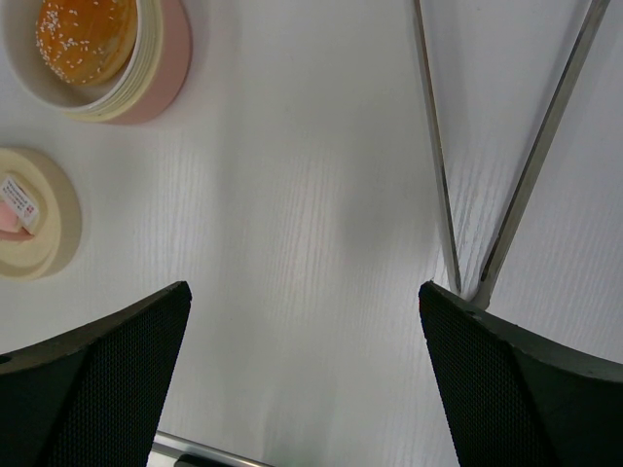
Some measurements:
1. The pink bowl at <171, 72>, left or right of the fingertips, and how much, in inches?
3.6 inches left
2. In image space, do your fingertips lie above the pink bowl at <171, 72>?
no
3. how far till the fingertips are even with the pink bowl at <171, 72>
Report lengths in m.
0.172 metres
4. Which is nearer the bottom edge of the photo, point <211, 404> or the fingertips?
point <211, 404>
